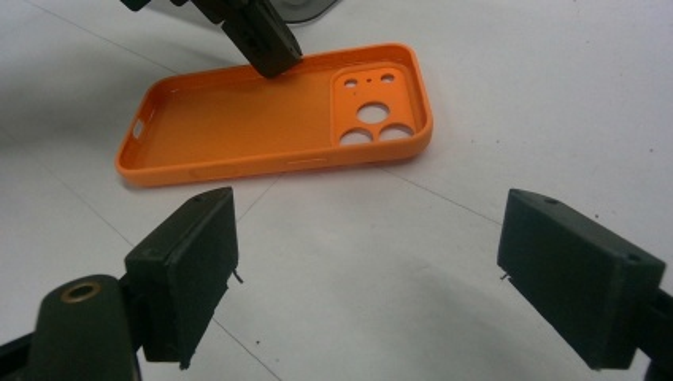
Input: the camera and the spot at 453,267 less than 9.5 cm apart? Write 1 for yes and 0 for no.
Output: 0
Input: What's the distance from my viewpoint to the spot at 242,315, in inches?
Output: ~5.1 in
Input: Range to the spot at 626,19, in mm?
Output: ~201 mm
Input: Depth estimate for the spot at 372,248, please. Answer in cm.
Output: ~13.9 cm
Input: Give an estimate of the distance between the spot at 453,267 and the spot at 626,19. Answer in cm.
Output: ~19.3 cm
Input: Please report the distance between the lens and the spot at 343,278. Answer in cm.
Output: ~13.3 cm
